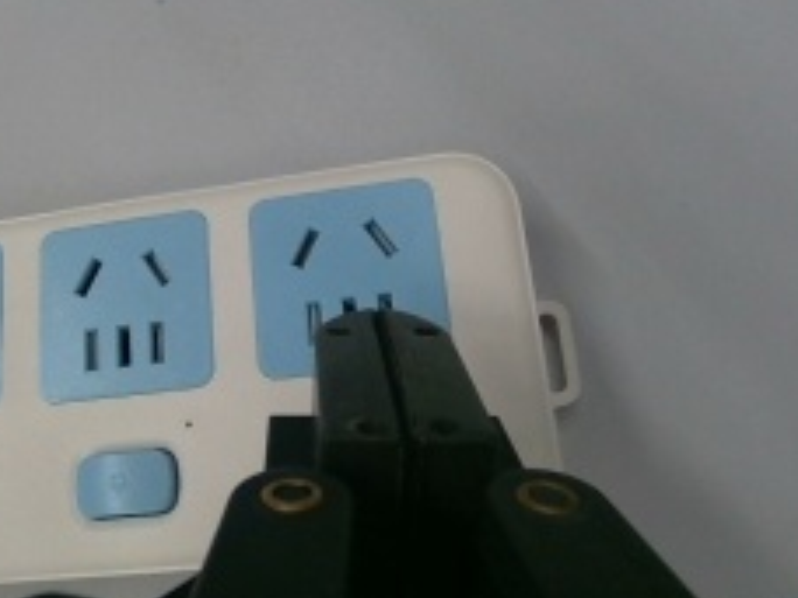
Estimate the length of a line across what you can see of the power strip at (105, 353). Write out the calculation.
Real span ≈ 6.8 cm
Endpoints: (83, 212), (139, 571)
Span in the image = sqrt((139 - 83)^2 + (571 - 212)^2) = 363 px
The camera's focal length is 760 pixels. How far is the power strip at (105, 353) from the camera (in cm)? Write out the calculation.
Distance = focal length * real span / span in the image = 760 * 6.8 / 363 = 14.2 cm
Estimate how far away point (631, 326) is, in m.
0.153
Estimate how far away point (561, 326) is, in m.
0.153
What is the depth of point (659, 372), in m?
0.150
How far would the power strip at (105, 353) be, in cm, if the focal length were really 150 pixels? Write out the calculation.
Distance = focal length * real span / span in the image = 150 * 6.8 / 363 = 2.8 cm
